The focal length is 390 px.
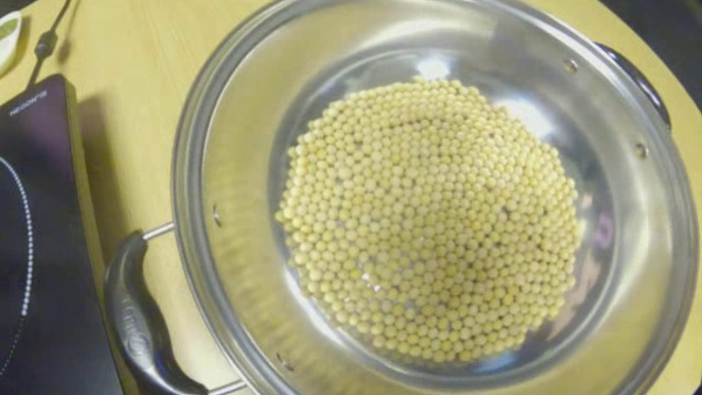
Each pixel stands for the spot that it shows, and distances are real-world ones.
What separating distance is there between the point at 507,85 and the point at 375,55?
0.317 feet

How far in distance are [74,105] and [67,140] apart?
0.141 feet

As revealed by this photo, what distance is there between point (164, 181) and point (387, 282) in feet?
0.518

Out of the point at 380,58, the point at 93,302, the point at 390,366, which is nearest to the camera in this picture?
the point at 93,302

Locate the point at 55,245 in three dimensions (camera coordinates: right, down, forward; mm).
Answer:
(-151, 25, 151)

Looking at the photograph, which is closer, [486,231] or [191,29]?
[486,231]

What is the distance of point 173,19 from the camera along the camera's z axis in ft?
0.966

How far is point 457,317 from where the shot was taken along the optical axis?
0.637ft

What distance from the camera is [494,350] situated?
0.188 m

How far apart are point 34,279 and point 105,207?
85mm

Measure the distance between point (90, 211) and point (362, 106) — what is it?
0.180 metres

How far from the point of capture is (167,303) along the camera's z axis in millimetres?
195

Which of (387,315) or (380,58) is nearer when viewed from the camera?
(387,315)

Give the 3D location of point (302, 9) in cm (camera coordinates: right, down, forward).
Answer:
(-1.8, -12.8, 20.3)

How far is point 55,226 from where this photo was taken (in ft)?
0.509

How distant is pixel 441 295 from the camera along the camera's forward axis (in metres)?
0.198

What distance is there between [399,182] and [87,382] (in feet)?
0.678

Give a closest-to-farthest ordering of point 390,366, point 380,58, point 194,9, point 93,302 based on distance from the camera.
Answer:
point 93,302 < point 390,366 < point 380,58 < point 194,9

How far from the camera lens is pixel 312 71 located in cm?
22.8

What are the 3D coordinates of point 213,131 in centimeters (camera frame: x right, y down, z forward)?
(-6.2, -3.6, 16.5)

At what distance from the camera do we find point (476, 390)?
0.573 feet

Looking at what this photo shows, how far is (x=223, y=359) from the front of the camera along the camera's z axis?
18.6 cm

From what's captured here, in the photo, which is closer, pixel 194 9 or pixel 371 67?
pixel 371 67
